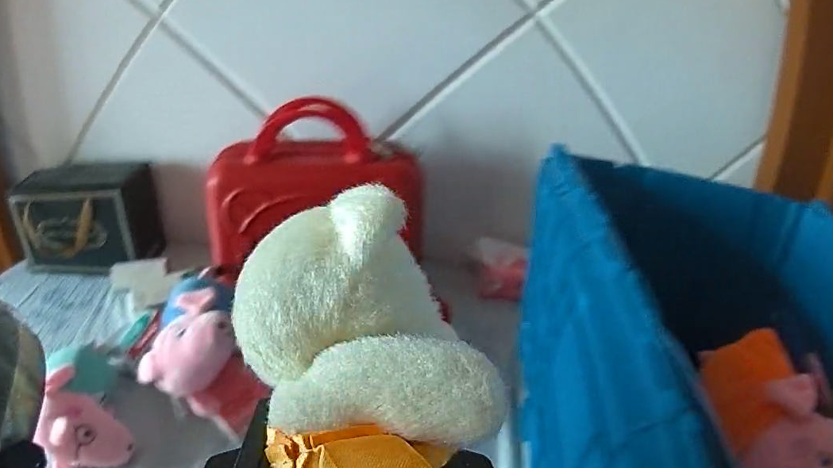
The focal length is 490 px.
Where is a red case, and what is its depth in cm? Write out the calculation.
Pixel: (268, 178)
Endpoints: (206, 186), (420, 175)
Size in pixels = sqrt((420 - 206)^2 + (186 - 175)^2) = 214 px
Physical size ≈ 28.1 cm
Depth = focal length * physical size / size in pixels = 490 * 28.1 / 214 = 64.3 cm
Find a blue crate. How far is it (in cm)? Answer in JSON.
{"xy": [646, 263], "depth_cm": 50.2}
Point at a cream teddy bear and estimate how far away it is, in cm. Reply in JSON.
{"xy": [338, 324], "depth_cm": 9.4}
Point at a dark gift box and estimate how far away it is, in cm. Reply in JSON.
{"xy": [90, 217], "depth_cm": 74.9}
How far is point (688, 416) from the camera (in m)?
0.169
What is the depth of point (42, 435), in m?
0.444
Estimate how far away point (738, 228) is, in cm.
45.5
